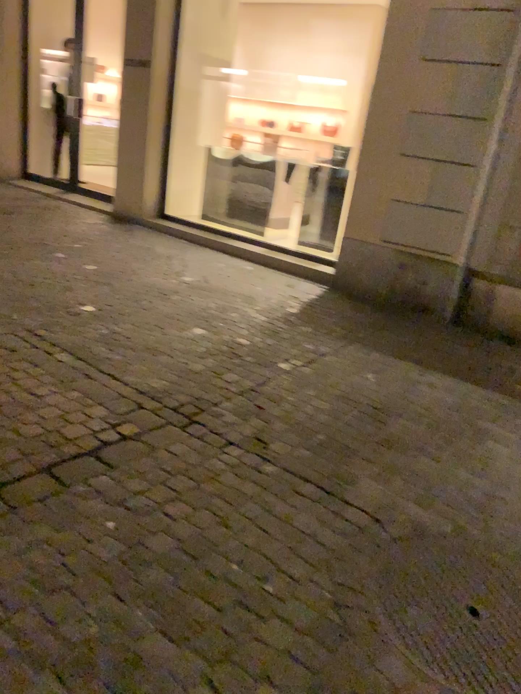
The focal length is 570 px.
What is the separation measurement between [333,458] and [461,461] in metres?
0.64

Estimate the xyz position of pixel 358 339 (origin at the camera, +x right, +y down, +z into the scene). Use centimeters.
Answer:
(71, 0, 413)

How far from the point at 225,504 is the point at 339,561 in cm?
46

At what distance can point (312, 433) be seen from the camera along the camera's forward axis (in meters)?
2.79

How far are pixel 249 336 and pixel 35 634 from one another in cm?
258

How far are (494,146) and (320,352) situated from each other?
216 cm

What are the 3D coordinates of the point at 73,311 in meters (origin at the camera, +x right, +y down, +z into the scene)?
(-1.25, -0.19, 3.85)

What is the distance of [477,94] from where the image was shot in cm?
435

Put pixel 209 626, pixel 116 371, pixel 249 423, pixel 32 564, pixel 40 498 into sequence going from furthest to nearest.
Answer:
pixel 116 371 → pixel 249 423 → pixel 40 498 → pixel 32 564 → pixel 209 626

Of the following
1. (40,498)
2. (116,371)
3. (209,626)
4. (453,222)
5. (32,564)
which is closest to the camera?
(209,626)

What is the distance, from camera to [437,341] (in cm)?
432

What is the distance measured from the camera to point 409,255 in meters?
4.92

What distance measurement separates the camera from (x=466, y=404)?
3.35m

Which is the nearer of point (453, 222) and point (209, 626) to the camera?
point (209, 626)

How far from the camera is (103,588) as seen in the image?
1663mm

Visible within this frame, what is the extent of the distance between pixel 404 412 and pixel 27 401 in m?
1.93

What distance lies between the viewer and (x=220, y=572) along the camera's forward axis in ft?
5.95

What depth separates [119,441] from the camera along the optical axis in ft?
8.05

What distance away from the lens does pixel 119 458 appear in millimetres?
2332

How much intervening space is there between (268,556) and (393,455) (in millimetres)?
990

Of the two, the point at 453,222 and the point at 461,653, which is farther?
the point at 453,222

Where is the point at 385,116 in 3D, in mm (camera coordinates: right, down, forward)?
(1088, -1928, 4969)

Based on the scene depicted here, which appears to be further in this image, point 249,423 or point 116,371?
point 116,371
